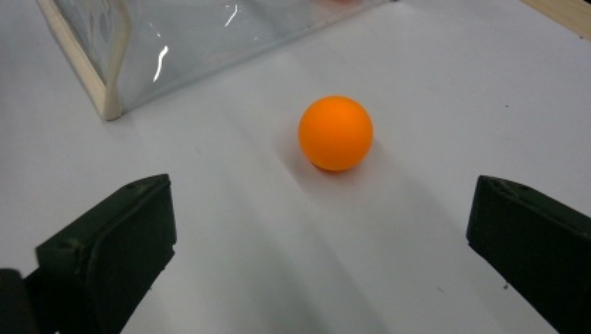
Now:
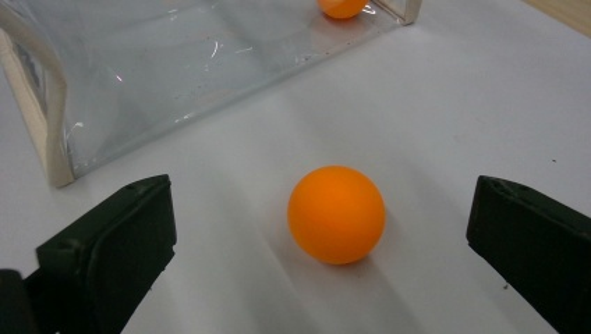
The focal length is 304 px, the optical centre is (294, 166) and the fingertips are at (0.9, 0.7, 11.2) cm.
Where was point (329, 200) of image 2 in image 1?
[332, 115]
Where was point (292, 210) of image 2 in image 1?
[302, 127]
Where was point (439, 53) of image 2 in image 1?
[420, 24]
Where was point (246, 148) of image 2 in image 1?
[260, 93]
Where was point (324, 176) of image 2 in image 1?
[328, 103]
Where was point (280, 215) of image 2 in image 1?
[291, 134]
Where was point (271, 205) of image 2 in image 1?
[282, 130]
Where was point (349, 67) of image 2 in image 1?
[344, 33]
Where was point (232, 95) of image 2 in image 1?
[247, 52]
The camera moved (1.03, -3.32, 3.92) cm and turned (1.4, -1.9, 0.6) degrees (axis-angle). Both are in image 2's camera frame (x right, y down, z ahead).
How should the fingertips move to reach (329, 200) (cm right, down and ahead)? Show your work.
In image 1: (332, 115)
Lens distortion: small
Corrected for the turn = (332, 115) rotated by (-1.4, 1.9, -0.6) degrees = (342, 122)
Disparity in y = 122 − 200 = -78 px
Pixels from centre = 122 − 166 = -44 px
Depth = (focal length × move down − pixels from centre × move ahead) ÷ disparity = (304 × (-3.32) − (-44) × 3.92) ÷ (-78) = (-1009.28 − (-172.48)) ÷ (-78) = -836.8 ÷ (-78) = 10.7 cm
Right of the camera = (x − centre x) × depth ÷ focal length = (329 − 294) × 10.7 ÷ 304 = 1.2 cm
Down from the camera = (y − centre y) × depth ÷ focal length = (200 − 166) × 10.7 ÷ 304 = 1.2 cm
Offset = (right, down, depth) − fingertips = (1.2, 1.2, 10.7) − (0.9, 0.7, 11.2) = (0.3, 0.5, -0.5) cm
Between the fingers? yes
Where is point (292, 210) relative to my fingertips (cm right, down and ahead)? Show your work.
In image 1: (302, 127)
Lens distortion: small
Corrected for the turn = (302, 127) rotated by (-1.4, 1.9, -0.6) degrees = (312, 134)
Disparity in y = 134 − 210 = -76 px
Pixels from centre = 134 − 166 = -32 px
Depth = (focal length × move down − pixels from centre × move ahead) ÷ disparity = (304 × (-3.32) − (-32) × 3.92) ÷ (-76) = (-1009.28 − (-125.44)) ÷ (-76) = -883.84 ÷ (-76) = 11.6 cm
Right of the camera = (x − centre x) × depth ÷ focal length = (292 − 294) × 11.6 ÷ 304 = -0.1 cm
Down from the camera = (y − centre y) × depth ÷ focal length = (210 − 166) × 11.6 ÷ 304 = 1.7 cm
Offset = (right, down, depth) − fingertips = (-0.1, 1.7, 11.6) − (0.9, 0.7, 11.2) = (-1.0, 1.0, 0.4) cm
Between the fingers? maybe
